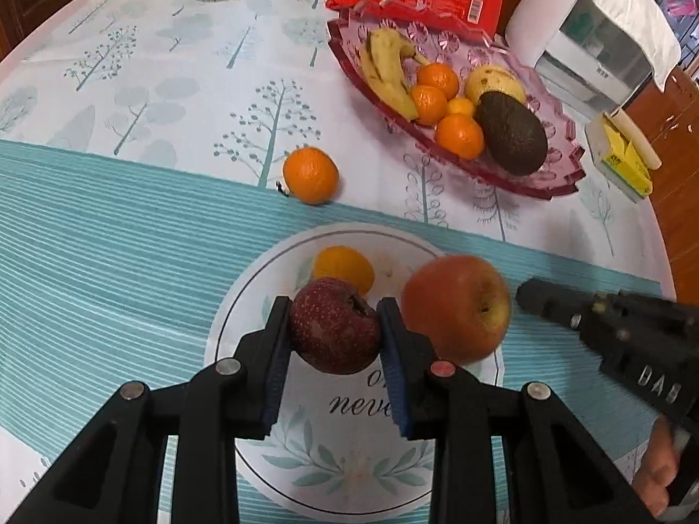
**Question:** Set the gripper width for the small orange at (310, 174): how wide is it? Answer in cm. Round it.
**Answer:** 3 cm

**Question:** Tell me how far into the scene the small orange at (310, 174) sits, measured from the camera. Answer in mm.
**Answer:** 202 mm

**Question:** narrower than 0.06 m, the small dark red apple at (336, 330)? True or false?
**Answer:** true

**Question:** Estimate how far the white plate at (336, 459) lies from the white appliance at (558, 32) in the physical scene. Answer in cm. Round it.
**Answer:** 58 cm

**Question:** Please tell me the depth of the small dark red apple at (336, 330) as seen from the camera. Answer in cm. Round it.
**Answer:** 10 cm

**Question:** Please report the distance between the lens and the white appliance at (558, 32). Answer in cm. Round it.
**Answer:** 33 cm

